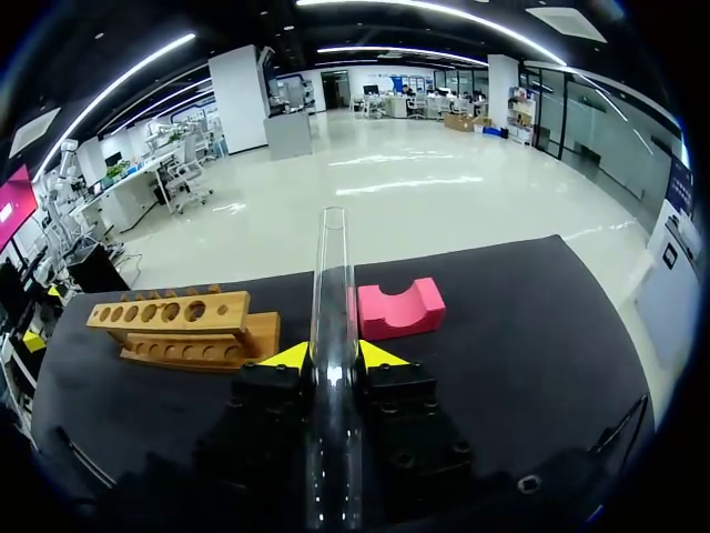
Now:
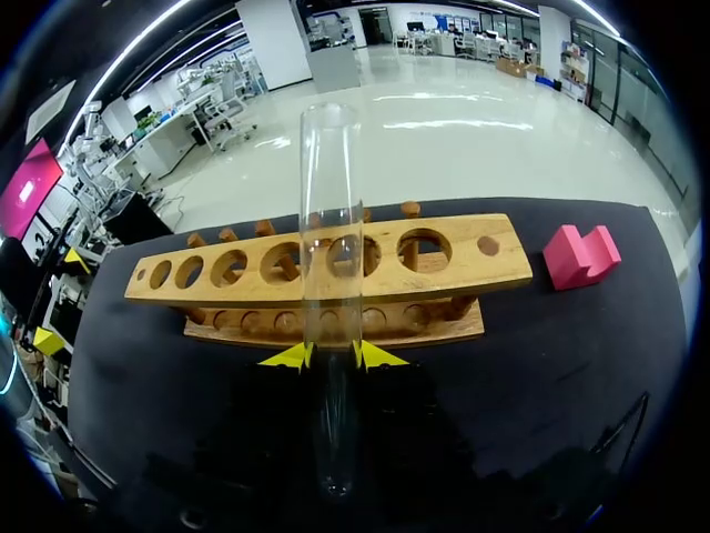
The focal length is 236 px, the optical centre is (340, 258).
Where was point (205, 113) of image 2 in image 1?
[167, 173]
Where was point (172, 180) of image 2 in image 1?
[133, 236]
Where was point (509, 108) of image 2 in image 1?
[453, 164]
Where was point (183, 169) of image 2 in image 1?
[144, 226]
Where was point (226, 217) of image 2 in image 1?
[180, 279]
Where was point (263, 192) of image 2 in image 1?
[213, 258]
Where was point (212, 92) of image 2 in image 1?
[176, 151]
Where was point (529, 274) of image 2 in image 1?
[239, 323]
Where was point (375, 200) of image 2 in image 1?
[313, 267]
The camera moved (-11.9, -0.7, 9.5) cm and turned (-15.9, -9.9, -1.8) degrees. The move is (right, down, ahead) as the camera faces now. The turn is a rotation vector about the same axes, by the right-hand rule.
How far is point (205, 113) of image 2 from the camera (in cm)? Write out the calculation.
Same point in image 1: (167, 173)
Lens distortion: too large to triangulate
Estimated depth ≈ 224.3 cm
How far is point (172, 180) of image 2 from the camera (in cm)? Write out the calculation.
Same point in image 1: (133, 236)
Lens distortion: too large to triangulate
Estimated depth ≈ 234.4 cm
